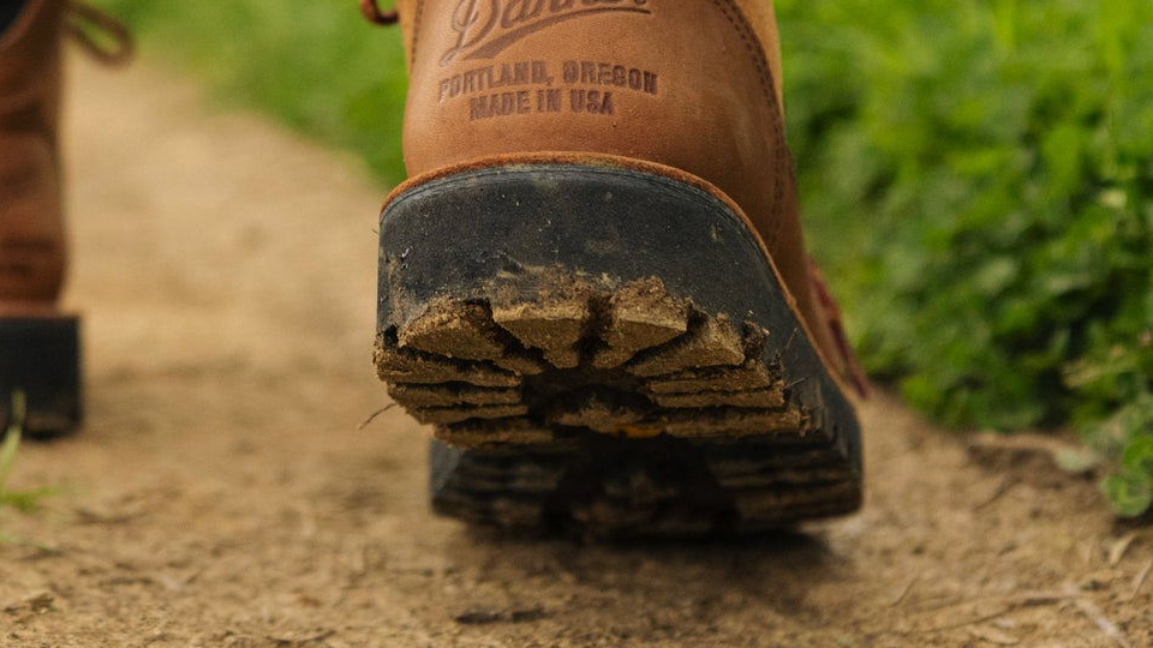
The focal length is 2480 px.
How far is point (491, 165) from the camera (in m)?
0.551
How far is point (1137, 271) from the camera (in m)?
0.704
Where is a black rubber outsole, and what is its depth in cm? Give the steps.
Position in the image: (605, 358)
Edges: (383, 246), (861, 486)
Span in pixels = sqrt((861 - 383)^2 + (486 - 246)^2) = 535 px
True span: about 11.9 cm
Distance from the camera = focal length * true span / span in pixels = 2480 * 11.9 / 535 = 55.2 cm
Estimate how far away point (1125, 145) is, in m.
0.710
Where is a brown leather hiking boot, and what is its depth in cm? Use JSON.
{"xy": [602, 137], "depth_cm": 55.4}
